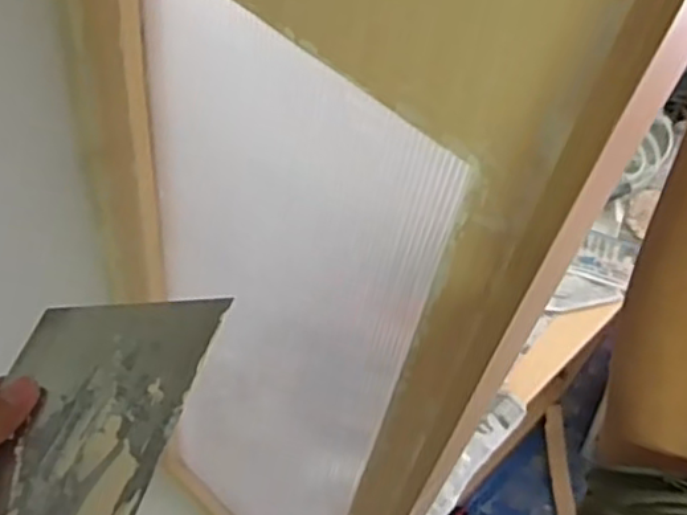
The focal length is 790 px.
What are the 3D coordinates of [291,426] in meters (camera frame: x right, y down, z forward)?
(-0.071, 0.228, 1.047)

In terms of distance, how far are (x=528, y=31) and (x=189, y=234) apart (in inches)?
22.21

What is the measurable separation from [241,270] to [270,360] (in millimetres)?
140

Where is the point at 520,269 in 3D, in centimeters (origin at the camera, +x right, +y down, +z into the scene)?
(11.1, 0.8, 50.1)

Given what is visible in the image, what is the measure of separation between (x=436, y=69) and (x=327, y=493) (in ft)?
2.470

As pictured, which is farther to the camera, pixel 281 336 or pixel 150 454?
pixel 281 336

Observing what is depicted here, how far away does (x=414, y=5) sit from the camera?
477mm

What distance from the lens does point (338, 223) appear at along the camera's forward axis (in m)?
0.711

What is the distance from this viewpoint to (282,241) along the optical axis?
79.5cm

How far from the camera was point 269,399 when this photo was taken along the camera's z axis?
1.034 metres

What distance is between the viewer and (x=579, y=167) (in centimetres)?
43.0

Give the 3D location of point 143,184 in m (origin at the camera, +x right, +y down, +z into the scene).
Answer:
(-0.227, -0.081, 0.888)

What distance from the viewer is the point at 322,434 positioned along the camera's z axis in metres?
0.989

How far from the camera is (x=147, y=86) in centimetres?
77.5

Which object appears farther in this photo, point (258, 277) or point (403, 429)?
point (258, 277)

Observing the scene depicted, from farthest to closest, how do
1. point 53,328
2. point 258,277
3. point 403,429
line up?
point 258,277
point 403,429
point 53,328

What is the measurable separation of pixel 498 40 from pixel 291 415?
2.209ft

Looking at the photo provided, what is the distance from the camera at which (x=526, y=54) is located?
0.437 m

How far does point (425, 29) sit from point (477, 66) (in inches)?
1.60

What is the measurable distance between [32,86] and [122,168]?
0.506 feet

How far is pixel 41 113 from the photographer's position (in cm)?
93.9

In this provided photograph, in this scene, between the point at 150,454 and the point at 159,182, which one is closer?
the point at 150,454

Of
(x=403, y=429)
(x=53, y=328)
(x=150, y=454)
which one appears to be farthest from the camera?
(x=403, y=429)
